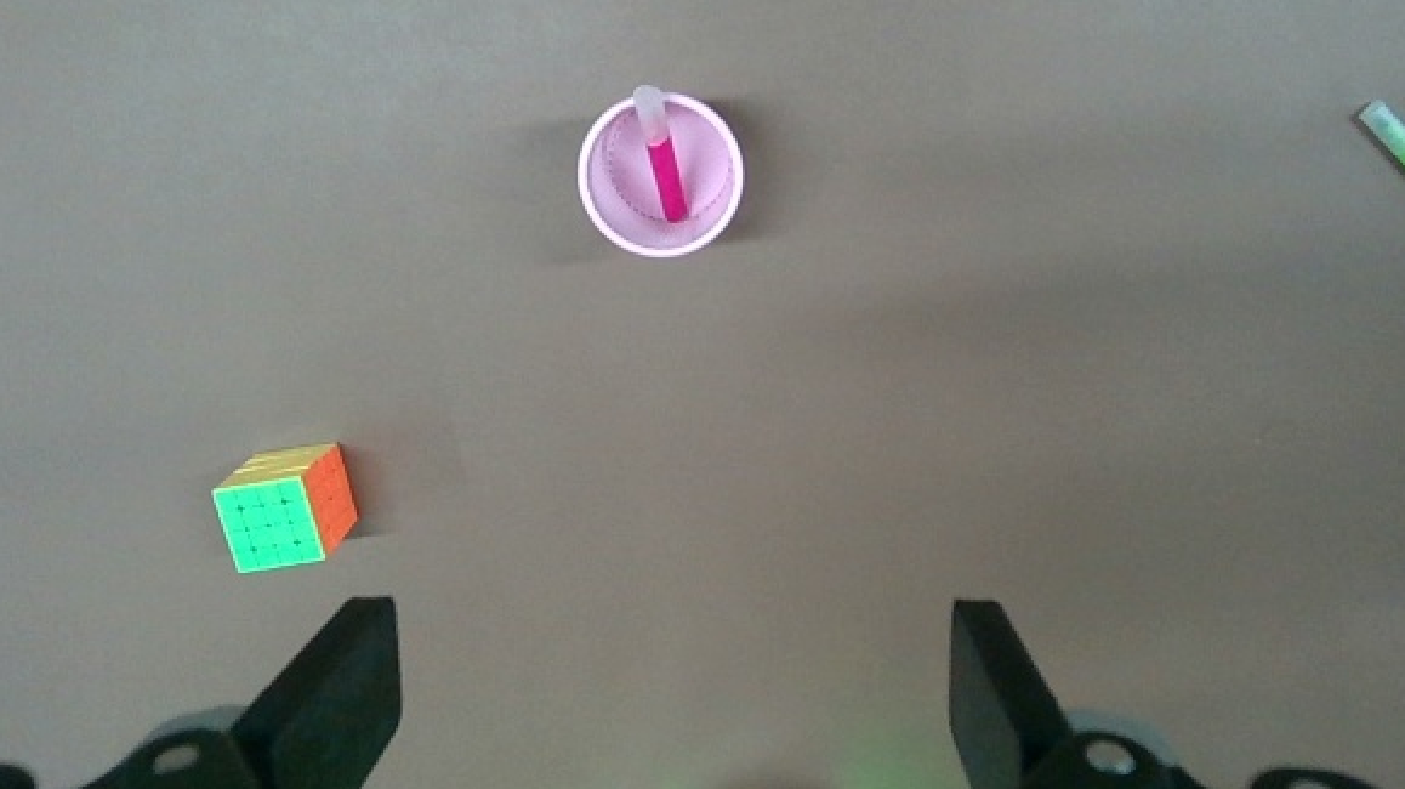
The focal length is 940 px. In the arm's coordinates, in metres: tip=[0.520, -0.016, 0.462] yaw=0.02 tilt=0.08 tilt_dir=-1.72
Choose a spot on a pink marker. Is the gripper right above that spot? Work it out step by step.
Pink marker: pixel (649, 98)
Going straight down, the gripper lands at: (728, 280)
Error right in the image ≈ -0.037 m
Error up in the image ≈ 0.114 m
Image right, in the arm's axes = (cos(yaw), sin(yaw)) = (cos(0.02), sin(0.02)) = (1.000, 0.020)
Image up, in the arm's axes = (-sin(yaw), cos(yaw)) = (-0.020, 1.000)
Move = error right · image right + error up · image up = -0.037 · (1.000, 0.020) + 0.114 · (-0.020, 1.000) = (-0.039, 0.113) m
Goal = tip + move = (0.520, -0.016) + (-0.039, 0.113) = (0.481, 0.097) m
Length of the move = √((-0.039)² + 0.113²) = 0.120 m
Lined up (within 0.02 m)? 0.120 ≥ 0.02, so no
